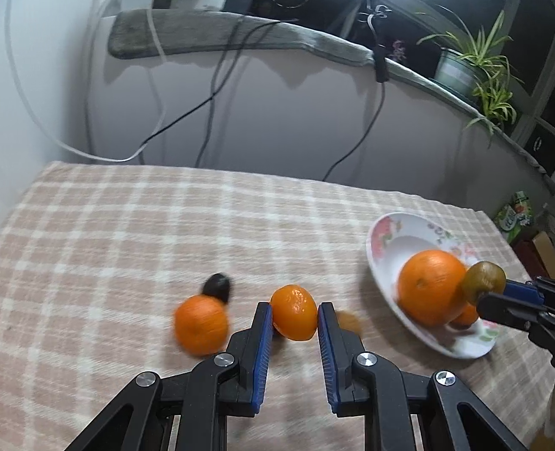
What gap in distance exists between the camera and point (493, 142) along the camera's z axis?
49.0 centimetres

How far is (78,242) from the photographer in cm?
18.2

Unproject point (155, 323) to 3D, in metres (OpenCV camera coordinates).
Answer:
(-0.085, 0.066, 0.156)

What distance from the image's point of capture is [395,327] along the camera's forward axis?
0.196 meters

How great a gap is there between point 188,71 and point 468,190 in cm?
75.6

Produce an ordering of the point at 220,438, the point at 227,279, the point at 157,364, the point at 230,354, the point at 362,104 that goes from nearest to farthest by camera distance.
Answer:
the point at 220,438 → the point at 230,354 → the point at 157,364 → the point at 227,279 → the point at 362,104

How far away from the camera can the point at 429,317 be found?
16.6cm

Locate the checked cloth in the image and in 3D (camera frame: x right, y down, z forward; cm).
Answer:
[130, 237], at (-12.8, 0.9, 20.2)

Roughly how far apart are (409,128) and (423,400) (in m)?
0.534

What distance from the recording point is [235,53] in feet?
1.116

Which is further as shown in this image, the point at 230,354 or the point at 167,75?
the point at 167,75

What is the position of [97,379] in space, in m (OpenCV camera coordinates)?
(-0.115, 0.092, 0.112)

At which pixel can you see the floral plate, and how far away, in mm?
(389, 233), 255 mm

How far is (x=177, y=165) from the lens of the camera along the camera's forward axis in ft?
1.517

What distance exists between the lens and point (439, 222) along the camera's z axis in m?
0.358

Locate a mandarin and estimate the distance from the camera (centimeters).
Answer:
[294, 312], 11.4 centimeters

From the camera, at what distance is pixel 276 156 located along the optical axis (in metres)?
0.483

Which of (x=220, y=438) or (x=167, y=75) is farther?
(x=167, y=75)

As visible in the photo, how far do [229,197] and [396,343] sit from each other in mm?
215

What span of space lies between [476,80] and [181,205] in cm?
66.7
